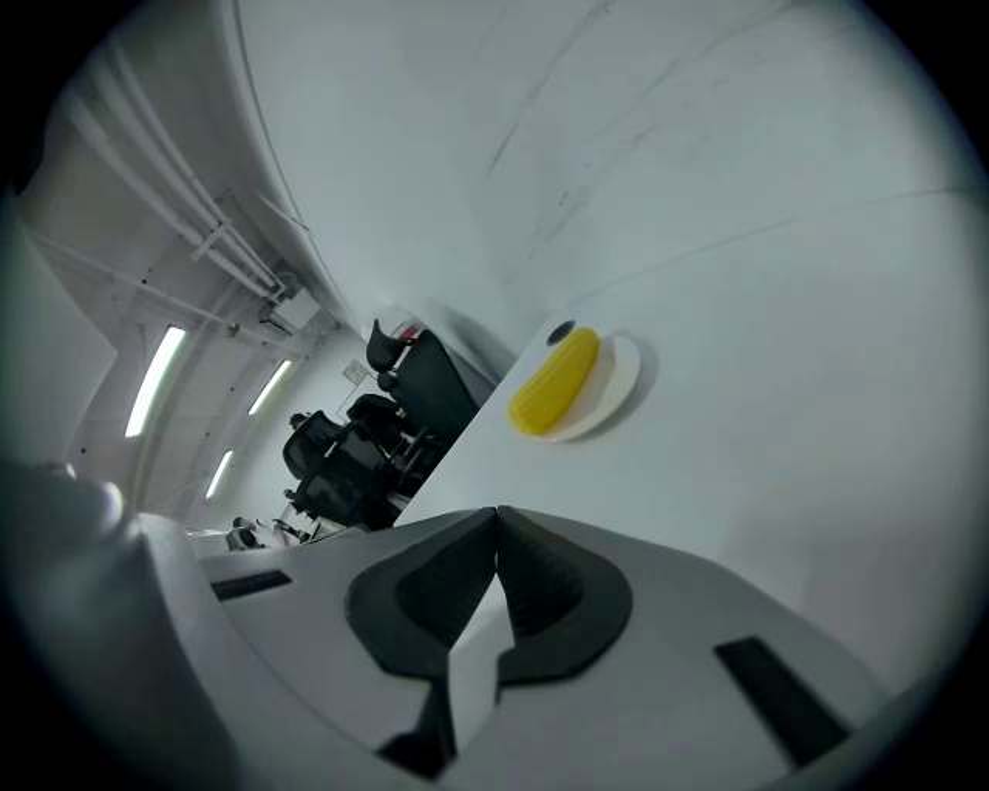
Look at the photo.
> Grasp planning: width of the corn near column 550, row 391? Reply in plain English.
A grasp on the corn near column 550, row 391 requires a jaw opening of about 5.1 centimeters.
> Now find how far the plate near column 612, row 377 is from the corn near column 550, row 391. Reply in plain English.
distance from the corn near column 550, row 391 to the plate near column 612, row 377 is roughly 6.8 centimeters
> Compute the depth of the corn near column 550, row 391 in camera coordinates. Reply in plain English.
The z-distance from the camera to the corn near column 550, row 391 is 25.2 centimeters.
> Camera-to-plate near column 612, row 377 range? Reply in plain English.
The plate near column 612, row 377 has a depth from the camera of 23.4 centimeters.
